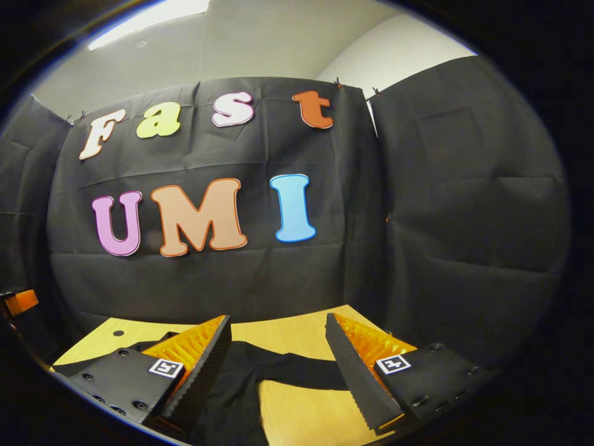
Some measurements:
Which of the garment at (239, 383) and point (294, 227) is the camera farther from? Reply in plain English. The farther one is point (294, 227).
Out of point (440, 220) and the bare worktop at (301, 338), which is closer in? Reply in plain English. The bare worktop at (301, 338) is closer to the camera.
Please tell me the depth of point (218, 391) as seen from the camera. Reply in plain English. The depth is 11.0 in.
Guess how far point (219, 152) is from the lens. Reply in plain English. Approximately 29.7 in.
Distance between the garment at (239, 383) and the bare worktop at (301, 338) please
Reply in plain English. ~11.7 in
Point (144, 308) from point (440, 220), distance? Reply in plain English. About 53.0 in, straight-line.
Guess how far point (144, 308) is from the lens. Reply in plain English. It's roughly 23.9 in from the lens.
